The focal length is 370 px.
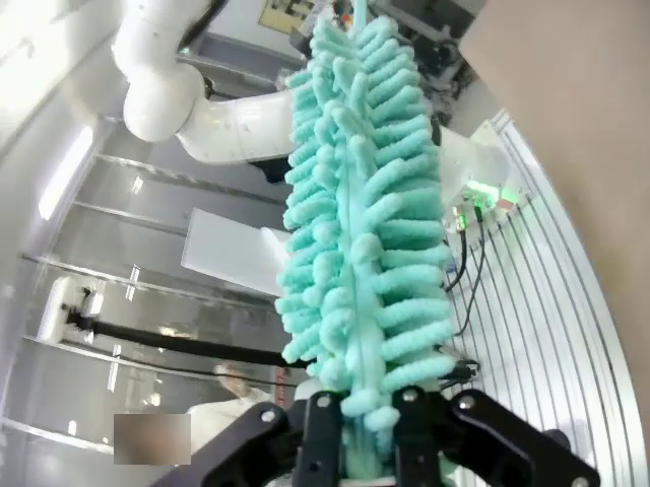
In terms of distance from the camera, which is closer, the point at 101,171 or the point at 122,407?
the point at 122,407

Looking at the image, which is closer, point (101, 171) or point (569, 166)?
point (569, 166)

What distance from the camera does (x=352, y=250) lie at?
119mm

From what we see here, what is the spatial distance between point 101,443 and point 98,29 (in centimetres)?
274.9

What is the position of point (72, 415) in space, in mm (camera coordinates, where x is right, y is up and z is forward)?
(-1502, -982, 1759)

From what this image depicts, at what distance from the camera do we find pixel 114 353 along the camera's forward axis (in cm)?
204.1

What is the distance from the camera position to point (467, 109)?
6.170ft

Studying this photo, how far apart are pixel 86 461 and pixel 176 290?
55.11 inches

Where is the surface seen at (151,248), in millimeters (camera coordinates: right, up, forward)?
(-1277, 51, 2646)

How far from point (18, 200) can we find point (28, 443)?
1535 mm

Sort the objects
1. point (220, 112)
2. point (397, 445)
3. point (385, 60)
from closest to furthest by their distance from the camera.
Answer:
point (397, 445) → point (385, 60) → point (220, 112)

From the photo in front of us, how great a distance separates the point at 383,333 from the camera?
113mm

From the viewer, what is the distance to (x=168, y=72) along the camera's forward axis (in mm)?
493

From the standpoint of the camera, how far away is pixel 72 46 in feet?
5.68

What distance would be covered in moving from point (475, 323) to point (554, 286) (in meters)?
0.18

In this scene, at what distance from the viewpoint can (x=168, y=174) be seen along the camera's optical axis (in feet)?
9.47

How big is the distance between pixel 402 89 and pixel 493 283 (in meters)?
0.58

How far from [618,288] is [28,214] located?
2819mm

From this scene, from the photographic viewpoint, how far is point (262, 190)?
3225 millimetres

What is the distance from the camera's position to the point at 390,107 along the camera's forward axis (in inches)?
5.37

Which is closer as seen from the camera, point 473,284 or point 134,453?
point 473,284

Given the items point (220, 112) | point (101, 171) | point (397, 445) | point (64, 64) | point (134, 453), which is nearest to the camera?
point (397, 445)

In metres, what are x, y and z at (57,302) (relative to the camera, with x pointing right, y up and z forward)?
(-0.280, -0.052, 0.326)
